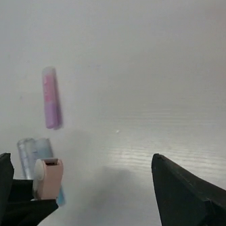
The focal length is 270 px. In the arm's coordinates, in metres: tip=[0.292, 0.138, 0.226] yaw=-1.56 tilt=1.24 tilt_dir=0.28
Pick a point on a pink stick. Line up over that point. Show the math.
Pink stick: at (51, 97)
Where the gripper would land: (197, 180)
Error right in the image ≈ -0.224 m
Error up in the image ≈ 0.149 m
Image right, in the arm's axes = (cos(yaw), sin(yaw)) = (cos(-1.56), sin(-1.56)) = (0.011, -1.000)
Image up, in the arm's axes = (-sin(yaw), cos(yaw)) = (1.000, 0.011)
Move = error right × image right + error up × image up = -0.224 × (0.011, -1.000) + 0.149 × (1.000, 0.011) = (0.147, 0.226) m
New position = tip + move = (0.292, 0.138) + (0.147, 0.226) = (0.439, 0.364) m
Length of the move = √(0.147² + 0.226²) = 0.270 m
Lined up before moving (within 0.02 m)? 0.270 ≥ 0.02, so no
